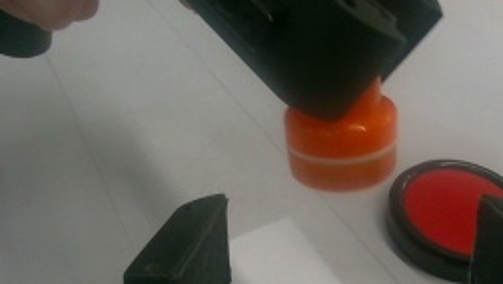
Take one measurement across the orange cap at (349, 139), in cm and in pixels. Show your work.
Physical size ≈ 2.2 cm
Edge pixels: (290, 159), (396, 125)
Size in the image = √((396 − 290)² + (159 − 125)²) = 111 px
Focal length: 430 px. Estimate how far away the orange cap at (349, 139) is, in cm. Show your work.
Depth = focal length × physical size ÷ size in the image = 430 × 2.2 ÷ 111 = 8.5 cm
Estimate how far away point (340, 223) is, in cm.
20.9
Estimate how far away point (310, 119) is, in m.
0.081
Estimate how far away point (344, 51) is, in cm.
6.7
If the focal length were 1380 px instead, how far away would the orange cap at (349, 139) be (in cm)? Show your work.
Depth = focal length × physical size ÷ size in the image = 1380 × 2.2 ÷ 111 = 27.4 cm
